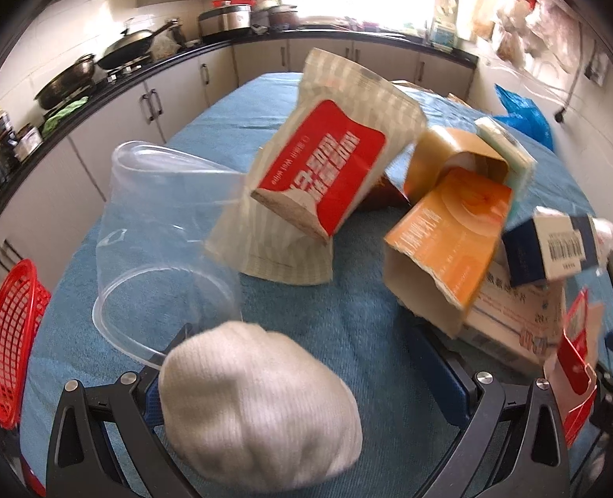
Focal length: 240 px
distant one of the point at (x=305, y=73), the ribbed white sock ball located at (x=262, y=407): The point at (x=305, y=73)
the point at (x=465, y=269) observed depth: 84 mm
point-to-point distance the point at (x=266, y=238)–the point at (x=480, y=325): 114 mm
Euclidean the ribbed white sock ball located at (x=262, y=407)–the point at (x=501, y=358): 128 mm
